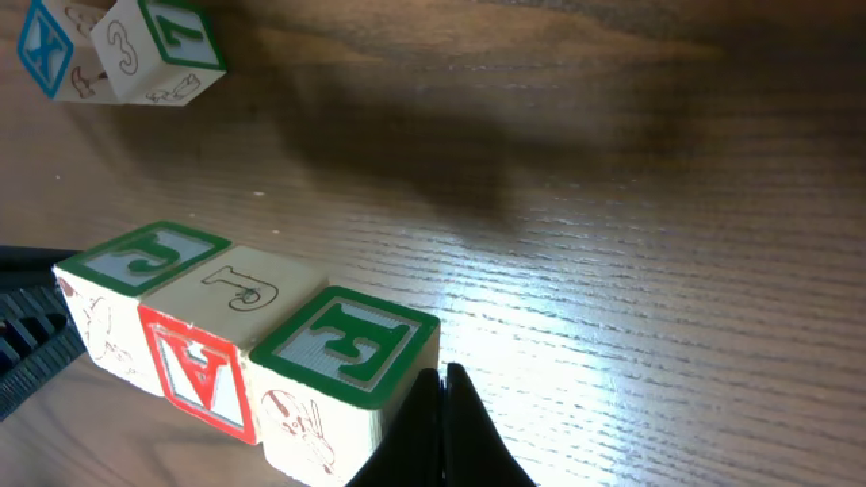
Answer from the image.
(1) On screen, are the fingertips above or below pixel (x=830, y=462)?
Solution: Above
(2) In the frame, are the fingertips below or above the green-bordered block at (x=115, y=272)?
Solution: Below
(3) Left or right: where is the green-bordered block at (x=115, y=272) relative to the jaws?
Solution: Left
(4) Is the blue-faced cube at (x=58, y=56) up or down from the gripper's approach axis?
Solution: Up
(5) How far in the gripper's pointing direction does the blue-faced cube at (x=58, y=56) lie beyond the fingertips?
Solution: 11.5 cm
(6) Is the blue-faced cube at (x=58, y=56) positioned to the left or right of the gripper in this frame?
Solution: Left
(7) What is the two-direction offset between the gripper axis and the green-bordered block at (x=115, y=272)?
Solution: Left 7.4 cm; up 2.2 cm
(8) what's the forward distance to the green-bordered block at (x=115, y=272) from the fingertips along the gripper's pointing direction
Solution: 1.8 cm
